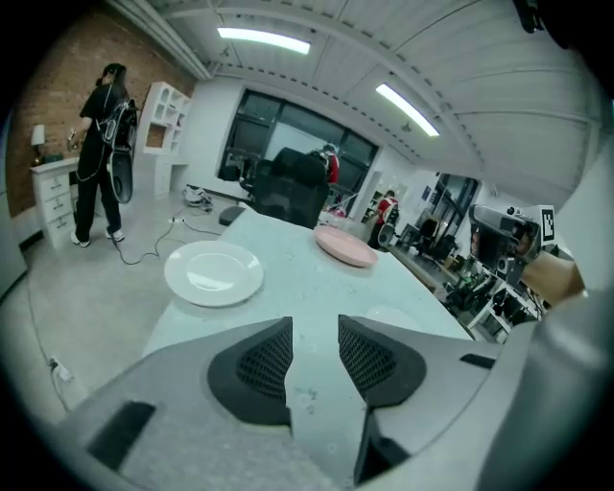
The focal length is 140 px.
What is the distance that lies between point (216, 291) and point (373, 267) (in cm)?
47.1

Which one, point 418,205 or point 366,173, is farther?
point 418,205

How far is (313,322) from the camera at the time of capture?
0.208 meters

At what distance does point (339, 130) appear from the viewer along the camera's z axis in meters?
3.070

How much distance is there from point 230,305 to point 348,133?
4299 mm

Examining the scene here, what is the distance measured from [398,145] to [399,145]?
0.032 m

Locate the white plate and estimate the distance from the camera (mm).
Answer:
(212, 272), 196 mm

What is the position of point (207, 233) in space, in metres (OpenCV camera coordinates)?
(-1.281, -0.151, 1.549)

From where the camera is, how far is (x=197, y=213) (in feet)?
6.071

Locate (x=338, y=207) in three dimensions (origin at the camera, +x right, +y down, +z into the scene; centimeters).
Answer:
(71.0, -106.0, 391.4)

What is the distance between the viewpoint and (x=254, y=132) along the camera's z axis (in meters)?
2.755

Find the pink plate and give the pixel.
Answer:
(342,248)

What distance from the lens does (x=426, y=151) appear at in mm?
2720

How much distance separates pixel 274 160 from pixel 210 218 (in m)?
1.722

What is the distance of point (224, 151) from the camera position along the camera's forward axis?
270.2 cm

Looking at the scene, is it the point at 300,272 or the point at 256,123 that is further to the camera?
the point at 256,123

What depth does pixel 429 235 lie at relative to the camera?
4.315 meters

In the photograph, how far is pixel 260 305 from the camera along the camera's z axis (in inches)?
7.81

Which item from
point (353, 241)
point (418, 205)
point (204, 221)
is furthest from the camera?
point (418, 205)
